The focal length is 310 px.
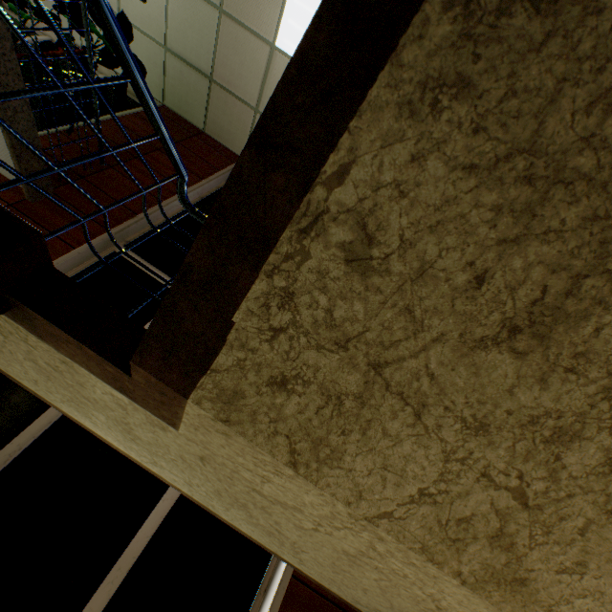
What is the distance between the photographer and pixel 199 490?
7.56 feet

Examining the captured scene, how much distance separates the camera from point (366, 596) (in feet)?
7.05

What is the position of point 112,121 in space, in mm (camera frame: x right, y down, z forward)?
(-3429, -3259, 5418)

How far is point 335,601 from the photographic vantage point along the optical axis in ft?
9.39

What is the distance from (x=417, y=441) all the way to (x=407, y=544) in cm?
43

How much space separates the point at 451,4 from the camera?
757 millimetres

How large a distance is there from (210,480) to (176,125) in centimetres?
660

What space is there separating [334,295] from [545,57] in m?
0.79

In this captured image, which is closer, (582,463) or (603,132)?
(603,132)

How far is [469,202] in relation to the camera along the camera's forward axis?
33.4 inches

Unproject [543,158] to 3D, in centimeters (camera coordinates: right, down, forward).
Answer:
(62, -39, 80)

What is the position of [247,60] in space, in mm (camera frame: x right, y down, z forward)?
(-990, -4130, 5152)

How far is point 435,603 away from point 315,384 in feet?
4.52

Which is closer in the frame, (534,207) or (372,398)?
(534,207)

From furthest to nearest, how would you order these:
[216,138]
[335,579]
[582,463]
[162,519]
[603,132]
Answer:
1. [216,138]
2. [162,519]
3. [335,579]
4. [582,463]
5. [603,132]

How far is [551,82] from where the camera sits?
76 cm

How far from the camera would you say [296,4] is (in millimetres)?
4418

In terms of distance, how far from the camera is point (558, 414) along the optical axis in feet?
3.10

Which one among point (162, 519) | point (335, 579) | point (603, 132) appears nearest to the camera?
point (603, 132)

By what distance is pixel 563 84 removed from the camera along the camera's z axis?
762 mm

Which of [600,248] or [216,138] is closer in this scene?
[600,248]

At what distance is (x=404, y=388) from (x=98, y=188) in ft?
17.1

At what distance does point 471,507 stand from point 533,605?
47 centimetres
